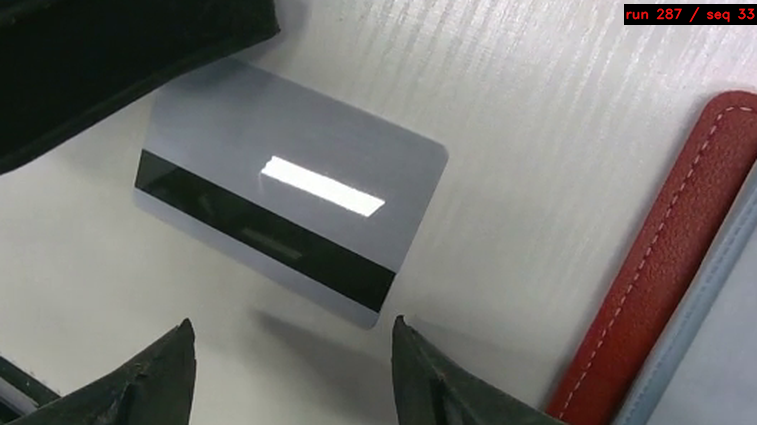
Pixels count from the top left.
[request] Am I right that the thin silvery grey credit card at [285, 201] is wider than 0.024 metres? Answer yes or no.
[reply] Yes.
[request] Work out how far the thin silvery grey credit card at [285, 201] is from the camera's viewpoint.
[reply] About 0.156 metres.
